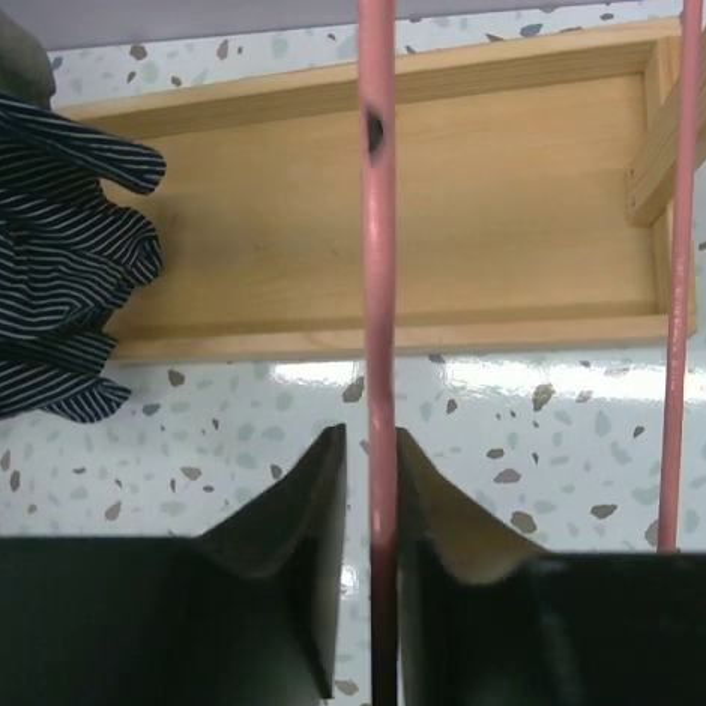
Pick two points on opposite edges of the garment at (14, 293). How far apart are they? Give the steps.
Real span ≈ 19.6 cm
Edges: (10, 415), (21, 103)
Span in pixels = √((21 - 10)² + (415 - 103)²) = 312 px
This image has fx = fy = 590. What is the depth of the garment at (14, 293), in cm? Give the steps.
Distance = focal length × real span / span in pixels = 590 × 19.6 / 312 = 37.1 cm
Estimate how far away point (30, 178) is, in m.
0.37
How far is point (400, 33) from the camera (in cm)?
53.1
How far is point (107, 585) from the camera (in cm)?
3.2
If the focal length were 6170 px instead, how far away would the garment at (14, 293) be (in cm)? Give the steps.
Distance = focal length × real span / span in pixels = 6170 × 19.6 / 312 = 387.6 cm
